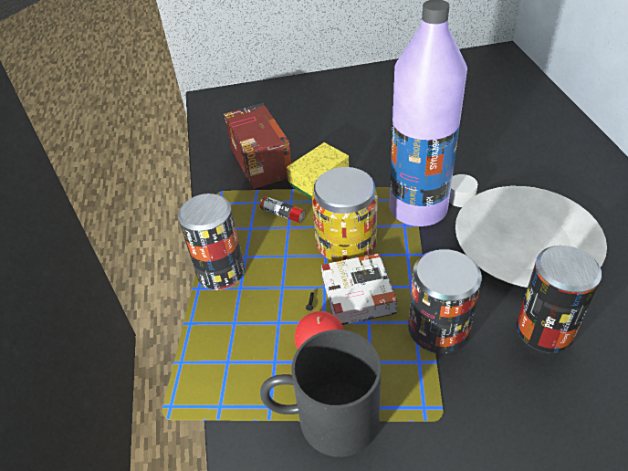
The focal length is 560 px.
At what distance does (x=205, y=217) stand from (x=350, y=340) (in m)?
0.237

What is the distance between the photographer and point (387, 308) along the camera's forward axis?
0.705 meters

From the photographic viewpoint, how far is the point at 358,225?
728 mm

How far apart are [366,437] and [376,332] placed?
0.146 meters

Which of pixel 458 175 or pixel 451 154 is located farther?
pixel 458 175

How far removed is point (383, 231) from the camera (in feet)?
2.694

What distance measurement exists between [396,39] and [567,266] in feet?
2.317

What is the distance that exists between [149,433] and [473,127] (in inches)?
43.18

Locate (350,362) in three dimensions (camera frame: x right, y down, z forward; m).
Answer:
(0.039, 0.138, 0.616)

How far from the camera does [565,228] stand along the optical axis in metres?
0.797

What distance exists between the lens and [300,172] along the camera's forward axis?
868 mm

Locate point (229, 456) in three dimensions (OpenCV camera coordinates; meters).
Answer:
(-0.090, 0.235, 0.605)

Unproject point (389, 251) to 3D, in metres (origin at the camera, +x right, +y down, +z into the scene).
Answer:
(0.106, 0.022, 0.793)

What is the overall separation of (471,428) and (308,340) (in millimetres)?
204

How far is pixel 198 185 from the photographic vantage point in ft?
3.033

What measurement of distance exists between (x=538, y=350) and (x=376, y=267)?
0.216 meters

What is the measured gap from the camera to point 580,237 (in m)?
0.778

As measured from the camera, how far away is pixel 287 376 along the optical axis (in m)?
0.562

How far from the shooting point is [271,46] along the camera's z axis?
110.3 centimetres
